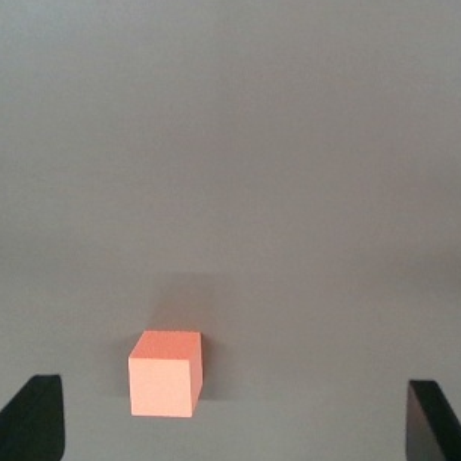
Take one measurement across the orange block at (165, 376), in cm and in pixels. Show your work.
True span ≈ 8.2 cm
Edge pixels: (165, 331), (165, 416)
Apparent span = 416 - 331 = 85 px
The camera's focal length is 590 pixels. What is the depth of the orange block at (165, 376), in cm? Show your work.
Depth = focal length · true span / apparent span = 590 · 8.2 / 85 = 56.9 cm
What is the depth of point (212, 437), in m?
0.64
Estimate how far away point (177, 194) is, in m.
0.58
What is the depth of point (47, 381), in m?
0.14
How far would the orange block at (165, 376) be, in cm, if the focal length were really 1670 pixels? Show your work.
Depth = focal length · true span / apparent span = 1670 · 8.2 / 85 = 161.1 cm
